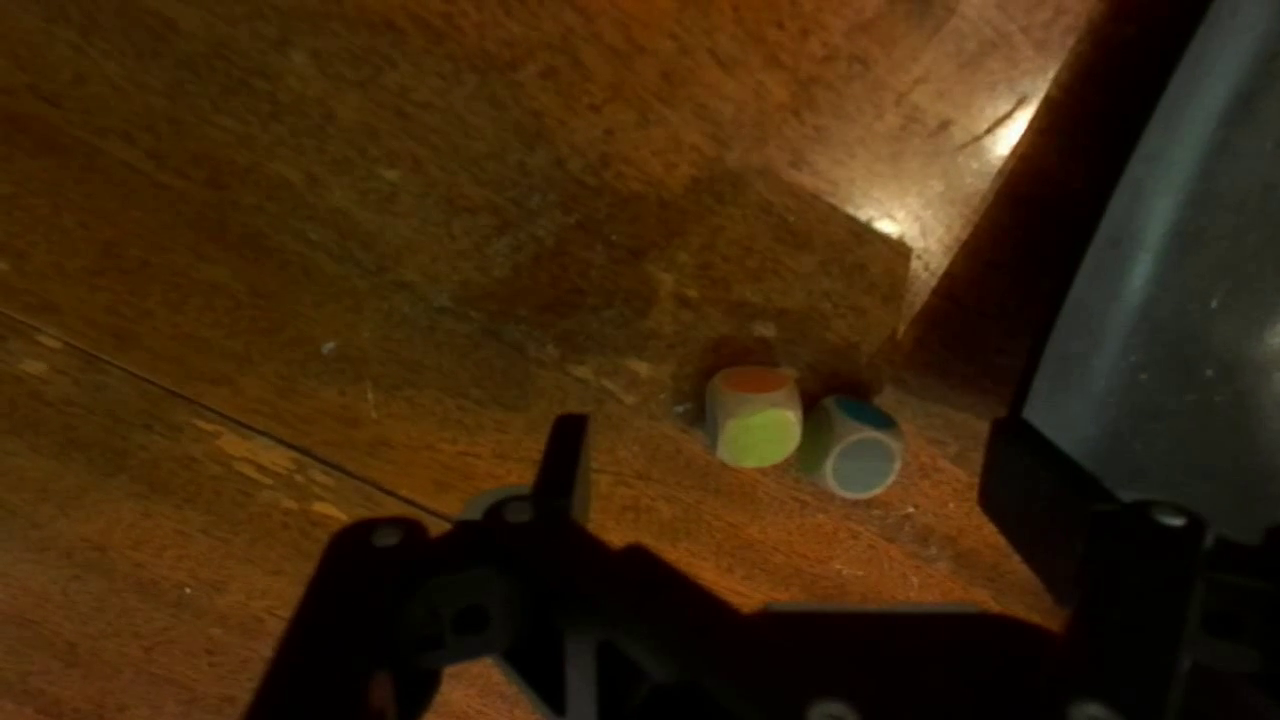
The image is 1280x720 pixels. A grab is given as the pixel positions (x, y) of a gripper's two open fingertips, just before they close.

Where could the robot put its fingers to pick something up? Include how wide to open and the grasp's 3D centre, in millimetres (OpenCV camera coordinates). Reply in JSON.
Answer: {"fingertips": [[731, 515], [776, 285]], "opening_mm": 65, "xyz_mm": [27, 11, 185]}

